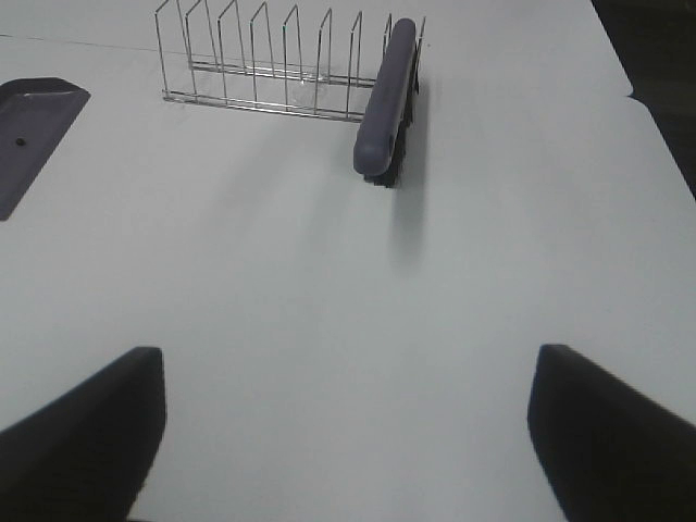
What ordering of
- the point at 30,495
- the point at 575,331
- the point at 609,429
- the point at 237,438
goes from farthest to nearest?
1. the point at 575,331
2. the point at 237,438
3. the point at 609,429
4. the point at 30,495

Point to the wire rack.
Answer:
[262,65]

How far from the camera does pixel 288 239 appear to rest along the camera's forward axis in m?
0.505

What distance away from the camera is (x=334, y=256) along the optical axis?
492 millimetres

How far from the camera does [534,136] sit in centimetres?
63.8

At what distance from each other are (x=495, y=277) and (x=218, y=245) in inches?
9.86

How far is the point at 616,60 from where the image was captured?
77.9cm

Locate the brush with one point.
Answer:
[386, 98]

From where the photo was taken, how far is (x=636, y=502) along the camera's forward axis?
3.03 inches

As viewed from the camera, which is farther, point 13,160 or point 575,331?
point 13,160

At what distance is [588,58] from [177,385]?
32.39 inches

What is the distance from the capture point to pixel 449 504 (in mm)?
343

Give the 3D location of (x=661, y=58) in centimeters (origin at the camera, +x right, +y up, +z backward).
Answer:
(133.5, 78.5, -234.2)

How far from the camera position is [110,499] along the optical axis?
0.083m

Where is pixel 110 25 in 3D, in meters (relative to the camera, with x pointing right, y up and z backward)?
(-0.347, 0.316, -0.800)

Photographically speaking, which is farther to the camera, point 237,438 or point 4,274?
point 4,274

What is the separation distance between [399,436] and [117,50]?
2.121 feet

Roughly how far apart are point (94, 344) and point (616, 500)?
409 mm

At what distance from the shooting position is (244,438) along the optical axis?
368 millimetres
